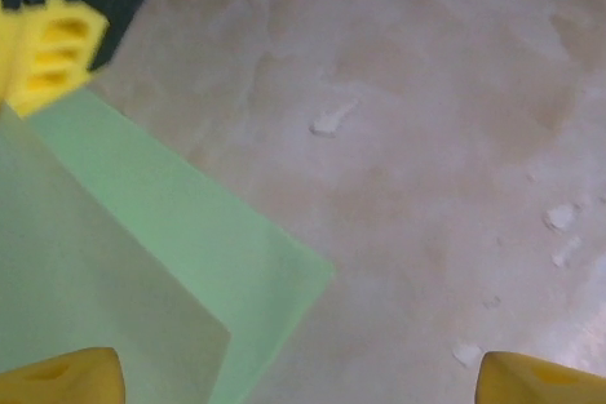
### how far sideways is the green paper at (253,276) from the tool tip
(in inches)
0.5 in left.

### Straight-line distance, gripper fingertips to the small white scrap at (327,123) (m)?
Distance is 0.084 m.

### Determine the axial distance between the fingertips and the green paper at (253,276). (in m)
The green paper at (253,276) is 0.056 m ahead.

